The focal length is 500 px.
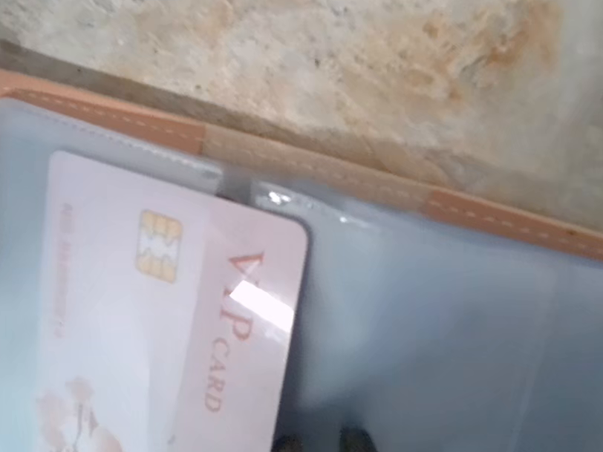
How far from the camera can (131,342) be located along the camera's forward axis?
0.107 m

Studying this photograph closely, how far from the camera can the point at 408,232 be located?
9.0cm

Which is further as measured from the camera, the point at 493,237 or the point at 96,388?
the point at 96,388

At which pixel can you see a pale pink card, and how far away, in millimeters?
[134,352], 107 millimeters

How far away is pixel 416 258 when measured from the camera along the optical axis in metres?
0.090

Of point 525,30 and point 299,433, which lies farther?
point 299,433

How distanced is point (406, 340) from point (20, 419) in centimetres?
9.0

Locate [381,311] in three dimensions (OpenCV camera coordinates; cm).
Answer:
(1.5, 1.4, 9.4)

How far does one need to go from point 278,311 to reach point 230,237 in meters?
0.016

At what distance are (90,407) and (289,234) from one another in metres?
0.058

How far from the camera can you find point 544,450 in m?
0.092

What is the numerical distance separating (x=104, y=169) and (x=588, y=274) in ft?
0.300

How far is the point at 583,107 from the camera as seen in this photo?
8.0 cm

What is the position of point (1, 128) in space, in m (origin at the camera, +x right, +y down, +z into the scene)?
(-0.063, -0.020, 0.106)

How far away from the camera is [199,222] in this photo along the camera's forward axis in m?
0.098

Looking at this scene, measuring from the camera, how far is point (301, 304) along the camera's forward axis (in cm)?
9.8

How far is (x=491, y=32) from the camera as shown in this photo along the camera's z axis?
81 mm
